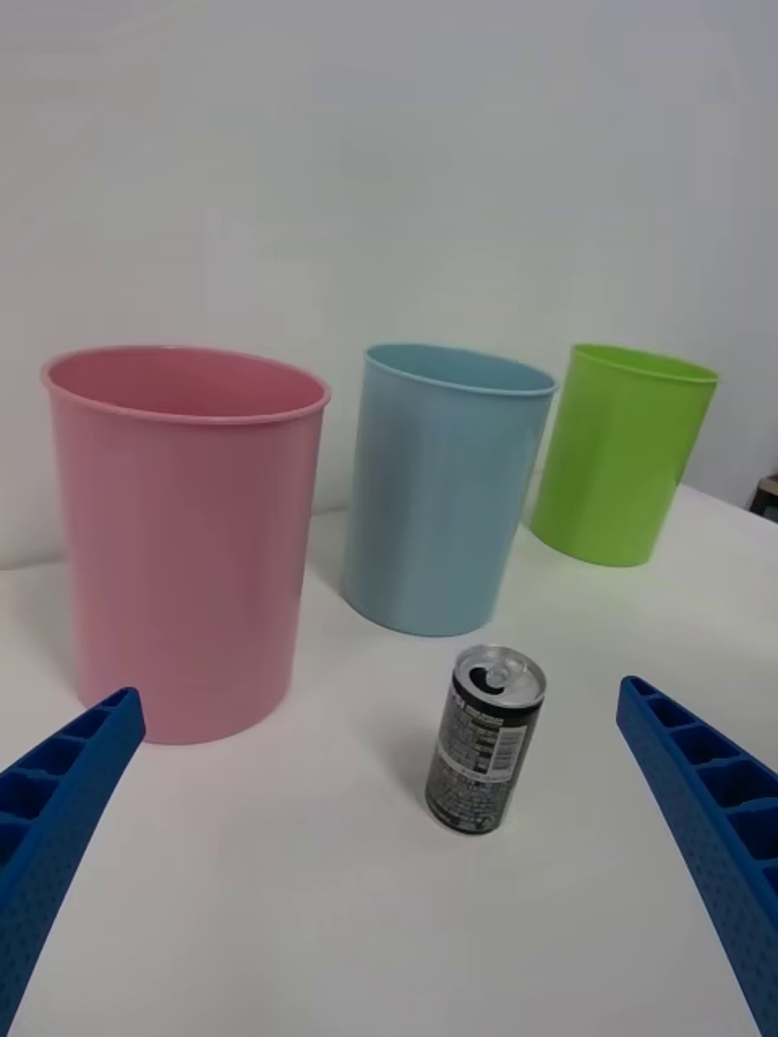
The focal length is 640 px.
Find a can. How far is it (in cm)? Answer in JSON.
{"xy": [493, 707], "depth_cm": 33.7}
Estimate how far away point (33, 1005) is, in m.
0.273
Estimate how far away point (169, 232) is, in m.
0.536
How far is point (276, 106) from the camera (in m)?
0.542
